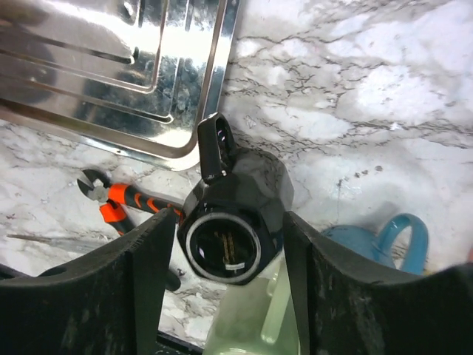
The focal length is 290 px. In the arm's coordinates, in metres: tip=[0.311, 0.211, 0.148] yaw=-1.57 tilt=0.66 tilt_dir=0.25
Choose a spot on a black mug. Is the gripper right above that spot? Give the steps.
Black mug: pixel (230, 225)
Spot straight below the gripper: (235, 204)
Error right in the picture ≈ -0.003 m
Error up in the picture ≈ -0.013 m
Picture right, in the arm's axes = (cos(yaw), sin(yaw)) = (cos(-1.57), sin(-1.57)) = (0.001, -1.000)
Picture up, in the arm's axes = (-sin(yaw), cos(yaw)) = (1.000, 0.001)
Move = error right × picture right + error up × picture up = -0.003 × (0.001, -1.000) + (-0.013) × (1.000, 0.001) = (-0.013, 0.003) m
New position = tip + move = (0.311, 0.211) + (-0.013, 0.003) = (0.298, 0.214) m
Distance to move = √((-0.013)² + 0.003²) = 0.013 m
Lined up (within 0.02 m)? 0.013 < 0.02, so yes
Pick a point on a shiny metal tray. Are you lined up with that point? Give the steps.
Shiny metal tray: pixel (120, 77)
Spot straight below the gripper: (235, 204)
Error right in the picture ≈ -0.131 m
Error up in the picture ≈ 0.086 m
Picture right, in the arm's axes = (cos(yaw), sin(yaw)) = (cos(-1.57), sin(-1.57)) = (0.001, -1.000)
Picture up, in the arm's axes = (-sin(yaw), cos(yaw)) = (1.000, 0.001)
Move = error right × picture right + error up × picture up = -0.131 × (0.001, -1.000) + 0.086 × (1.000, 0.001) = (0.086, 0.131) m
New position = tip + move = (0.311, 0.211) + (0.086, 0.131) = (0.397, 0.342) m
Distance to move = √(0.086² + 0.131²) = 0.157 m
Lined up (within 0.02 m)? 0.157 ≥ 0.02, so no
